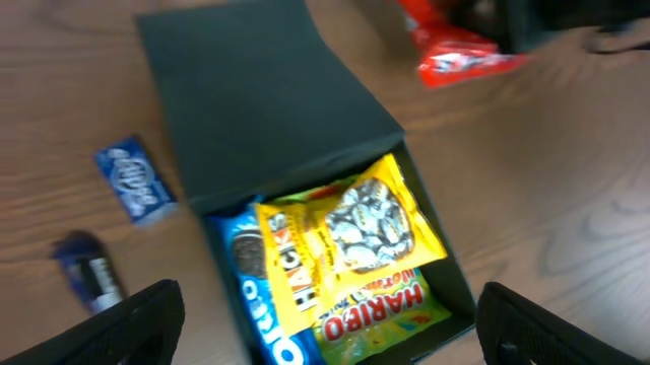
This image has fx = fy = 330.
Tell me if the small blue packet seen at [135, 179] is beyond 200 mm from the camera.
Yes

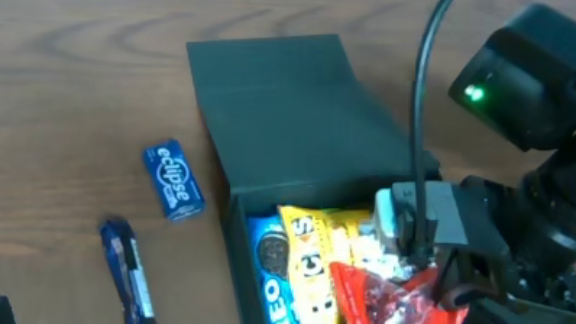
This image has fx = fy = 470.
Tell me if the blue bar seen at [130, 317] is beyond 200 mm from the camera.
Yes

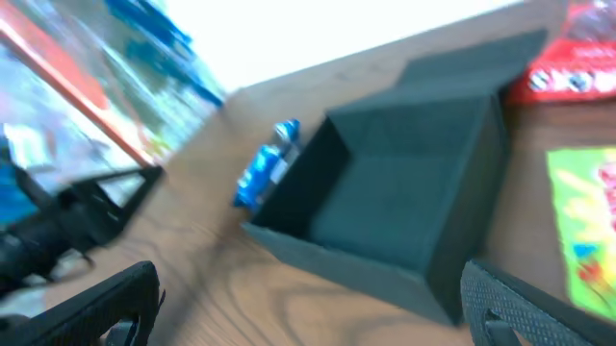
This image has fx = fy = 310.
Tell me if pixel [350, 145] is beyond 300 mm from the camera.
Yes

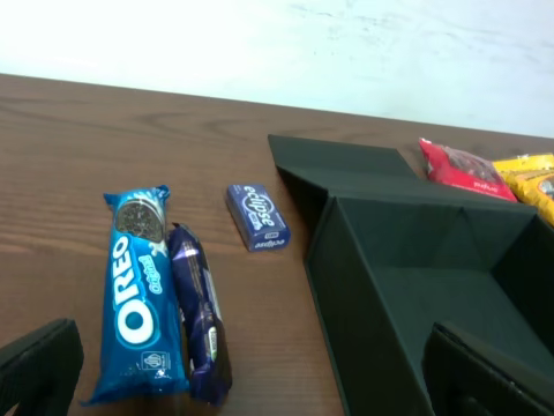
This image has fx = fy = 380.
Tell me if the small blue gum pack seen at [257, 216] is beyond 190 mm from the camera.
Yes

